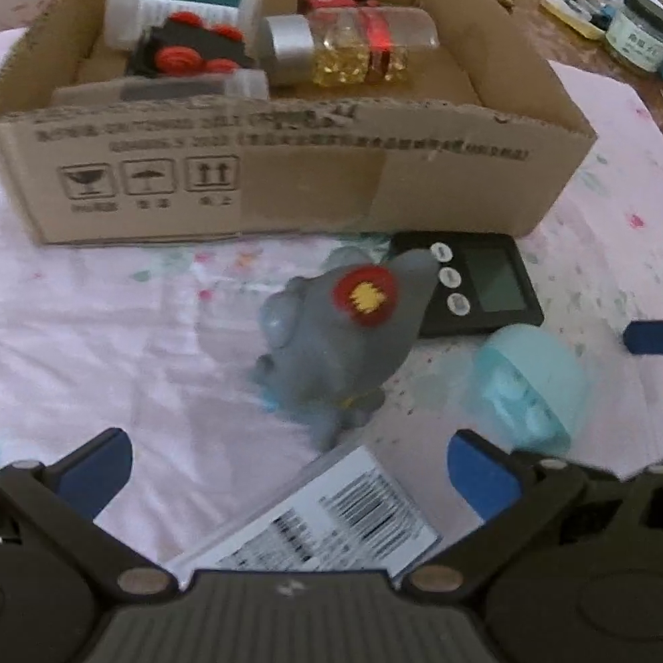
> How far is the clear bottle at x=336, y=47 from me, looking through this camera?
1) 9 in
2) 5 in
1)
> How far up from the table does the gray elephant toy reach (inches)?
3 in.
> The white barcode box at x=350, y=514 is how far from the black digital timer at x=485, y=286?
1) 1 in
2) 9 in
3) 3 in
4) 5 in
4)
